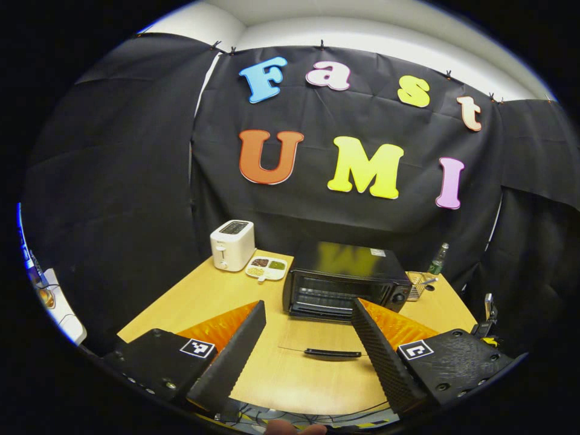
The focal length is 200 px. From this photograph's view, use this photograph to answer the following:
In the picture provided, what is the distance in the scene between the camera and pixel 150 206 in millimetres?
639

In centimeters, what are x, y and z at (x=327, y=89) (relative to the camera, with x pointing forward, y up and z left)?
(68.7, 66.9, -14.7)

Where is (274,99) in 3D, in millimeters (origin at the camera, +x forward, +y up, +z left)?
(743, 618, 92)

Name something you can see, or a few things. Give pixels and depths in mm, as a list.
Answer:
- closed electric oven [346, 281]: 397 mm
- table [207, 296]: 503 mm

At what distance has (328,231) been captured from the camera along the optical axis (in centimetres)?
83.1

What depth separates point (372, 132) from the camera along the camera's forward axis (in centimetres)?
70.3

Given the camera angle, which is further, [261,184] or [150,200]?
[261,184]

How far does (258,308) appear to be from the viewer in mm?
128

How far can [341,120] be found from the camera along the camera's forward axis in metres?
0.719

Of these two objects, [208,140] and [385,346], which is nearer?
[385,346]

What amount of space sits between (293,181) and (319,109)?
0.394 metres

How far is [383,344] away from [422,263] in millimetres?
953

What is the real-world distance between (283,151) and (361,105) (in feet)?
1.415

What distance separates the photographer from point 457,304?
0.428 m

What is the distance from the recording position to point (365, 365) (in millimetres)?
284

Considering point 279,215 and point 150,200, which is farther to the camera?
point 279,215

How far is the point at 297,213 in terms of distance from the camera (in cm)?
84.2

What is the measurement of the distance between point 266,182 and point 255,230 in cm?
25.5
